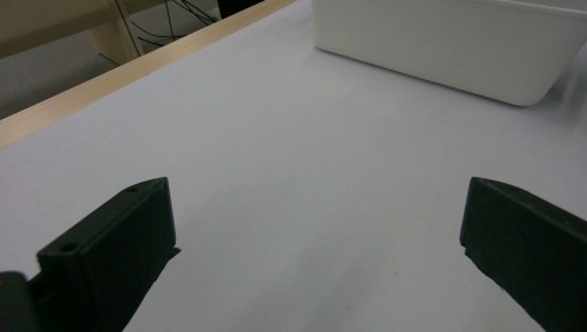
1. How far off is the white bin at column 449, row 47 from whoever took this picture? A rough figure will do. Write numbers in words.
thirty centimetres
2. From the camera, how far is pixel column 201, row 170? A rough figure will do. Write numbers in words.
twenty-six centimetres
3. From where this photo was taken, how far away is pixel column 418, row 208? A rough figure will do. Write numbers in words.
twenty-three centimetres
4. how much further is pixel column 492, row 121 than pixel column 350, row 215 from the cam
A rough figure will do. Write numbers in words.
seven centimetres
